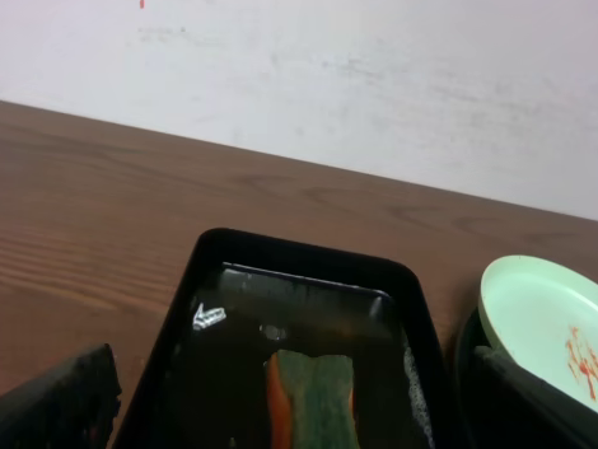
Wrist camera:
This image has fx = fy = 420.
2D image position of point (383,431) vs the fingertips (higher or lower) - lower
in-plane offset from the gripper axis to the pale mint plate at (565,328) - right by 247 millimeters, then down by 177 millimeters
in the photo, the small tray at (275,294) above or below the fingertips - above
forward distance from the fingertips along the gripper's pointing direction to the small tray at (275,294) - 218 millimeters
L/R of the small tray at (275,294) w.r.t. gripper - left
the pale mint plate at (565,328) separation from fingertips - 374 millimeters
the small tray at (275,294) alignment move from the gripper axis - left by 13 millimeters, then down by 139 millimeters
